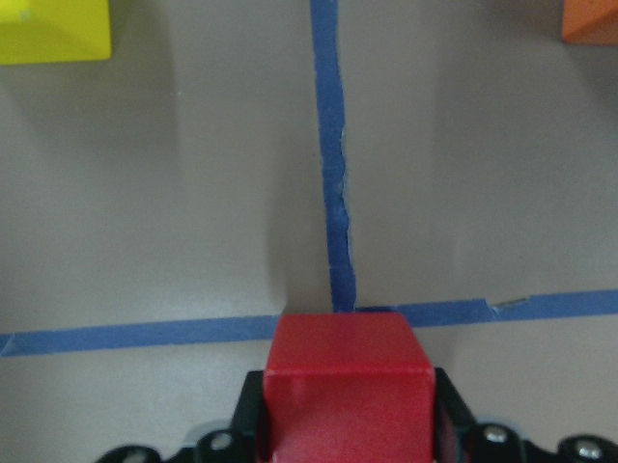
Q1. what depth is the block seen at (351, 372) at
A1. 4.9 in

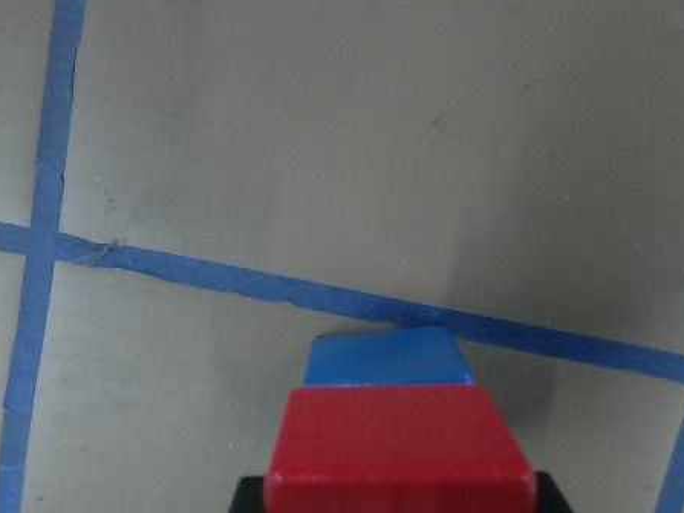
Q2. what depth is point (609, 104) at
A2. 9.2 in

